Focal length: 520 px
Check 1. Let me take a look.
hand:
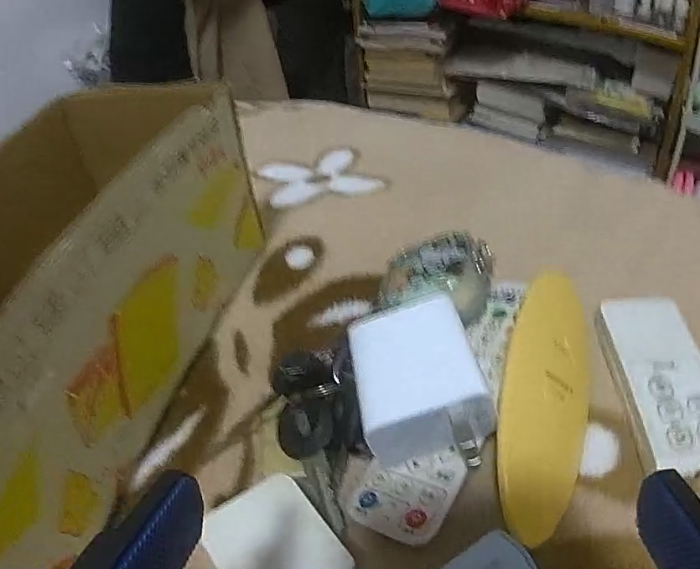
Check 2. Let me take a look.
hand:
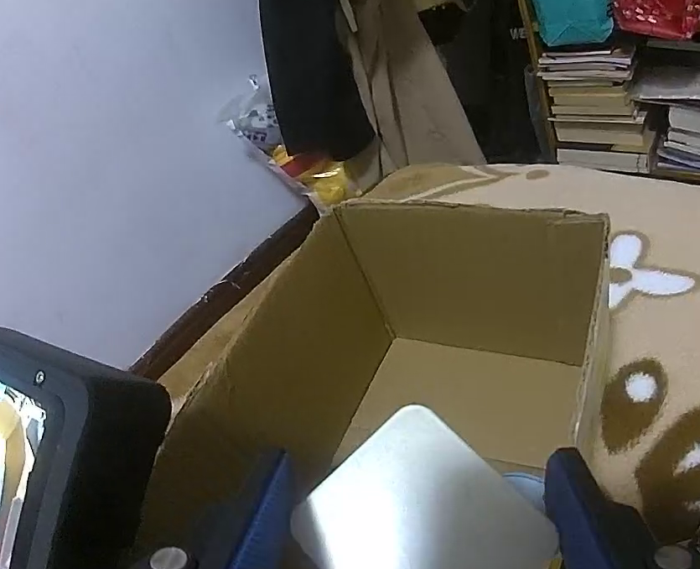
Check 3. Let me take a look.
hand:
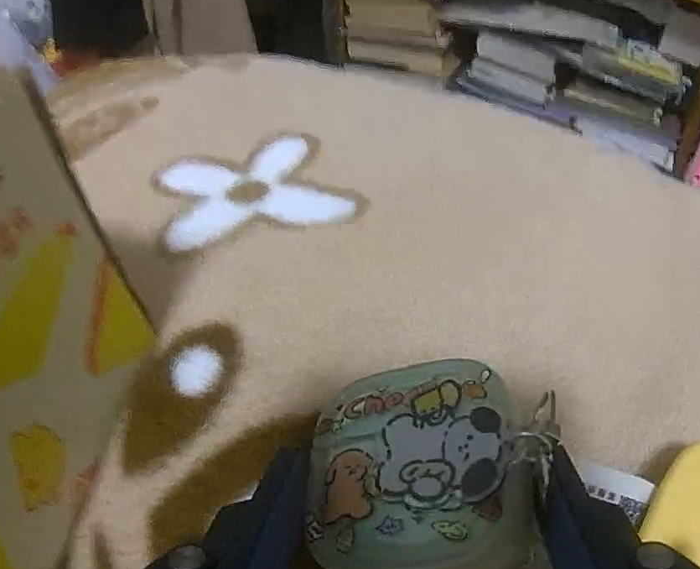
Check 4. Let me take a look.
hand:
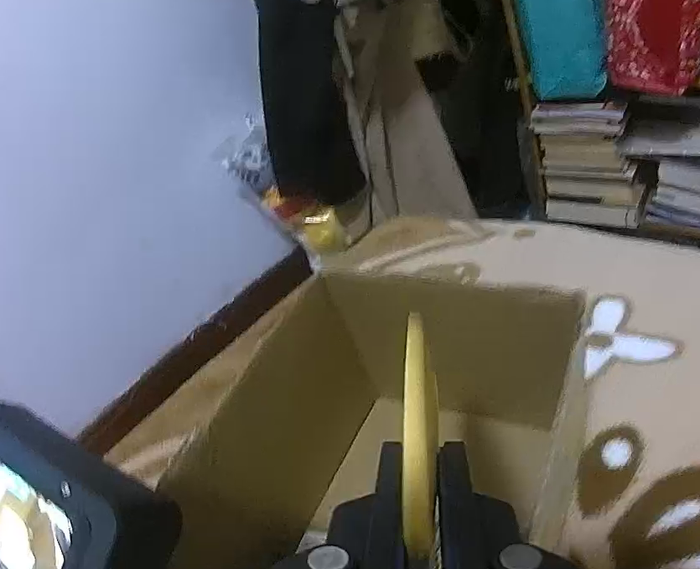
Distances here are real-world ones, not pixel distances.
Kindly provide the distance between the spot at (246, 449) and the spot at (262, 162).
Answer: 96.2 cm
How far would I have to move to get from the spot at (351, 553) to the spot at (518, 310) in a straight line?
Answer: 17.3 cm
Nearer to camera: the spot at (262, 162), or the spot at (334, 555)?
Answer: the spot at (334, 555)
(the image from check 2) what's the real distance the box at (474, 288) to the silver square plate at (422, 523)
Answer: 18.0 cm
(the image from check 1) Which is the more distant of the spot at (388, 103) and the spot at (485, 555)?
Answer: the spot at (388, 103)
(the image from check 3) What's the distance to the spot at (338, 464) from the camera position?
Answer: 11.8 cm
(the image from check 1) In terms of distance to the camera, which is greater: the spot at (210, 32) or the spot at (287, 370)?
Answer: the spot at (210, 32)
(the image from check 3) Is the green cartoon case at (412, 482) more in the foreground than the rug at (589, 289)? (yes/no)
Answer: yes
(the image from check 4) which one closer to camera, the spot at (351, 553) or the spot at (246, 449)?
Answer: the spot at (351, 553)
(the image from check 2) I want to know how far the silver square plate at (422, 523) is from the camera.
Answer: 10.3 cm
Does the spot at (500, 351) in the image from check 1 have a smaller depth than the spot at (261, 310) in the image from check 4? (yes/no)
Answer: yes
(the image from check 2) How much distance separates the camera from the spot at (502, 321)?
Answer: 27.6 cm
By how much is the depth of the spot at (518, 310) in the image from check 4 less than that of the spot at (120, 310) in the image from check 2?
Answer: 87.8 cm
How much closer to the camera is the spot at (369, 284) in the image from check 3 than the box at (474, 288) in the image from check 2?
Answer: 7.4 cm
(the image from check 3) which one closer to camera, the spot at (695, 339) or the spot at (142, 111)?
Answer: the spot at (695, 339)
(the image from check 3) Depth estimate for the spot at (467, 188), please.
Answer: 23.3 cm
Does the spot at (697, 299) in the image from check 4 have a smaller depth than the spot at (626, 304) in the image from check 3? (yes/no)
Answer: no
